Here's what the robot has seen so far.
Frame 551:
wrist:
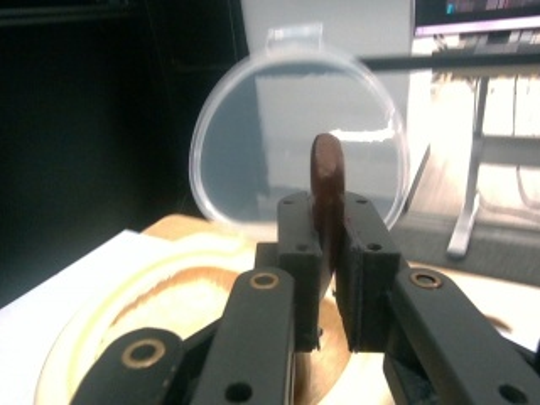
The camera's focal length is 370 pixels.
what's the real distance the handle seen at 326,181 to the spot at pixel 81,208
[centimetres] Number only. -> 135.0
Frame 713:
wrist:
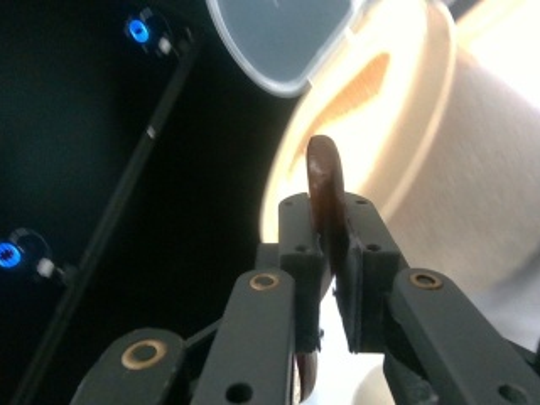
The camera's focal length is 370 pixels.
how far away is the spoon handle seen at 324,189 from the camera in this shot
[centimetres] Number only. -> 8.9
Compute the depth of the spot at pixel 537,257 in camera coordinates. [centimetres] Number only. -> 22.8
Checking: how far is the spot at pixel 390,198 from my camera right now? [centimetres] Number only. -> 17.4
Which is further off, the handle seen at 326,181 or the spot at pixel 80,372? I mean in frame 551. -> spot at pixel 80,372
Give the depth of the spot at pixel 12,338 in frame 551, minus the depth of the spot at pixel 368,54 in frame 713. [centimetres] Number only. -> 19.7
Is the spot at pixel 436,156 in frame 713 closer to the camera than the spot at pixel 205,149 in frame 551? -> yes
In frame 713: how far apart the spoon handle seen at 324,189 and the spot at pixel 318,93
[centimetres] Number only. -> 23.2
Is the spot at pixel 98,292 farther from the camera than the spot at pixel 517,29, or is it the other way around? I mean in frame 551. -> spot at pixel 517,29
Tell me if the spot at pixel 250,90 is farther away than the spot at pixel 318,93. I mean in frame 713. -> yes
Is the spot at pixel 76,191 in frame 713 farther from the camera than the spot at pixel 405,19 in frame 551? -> no
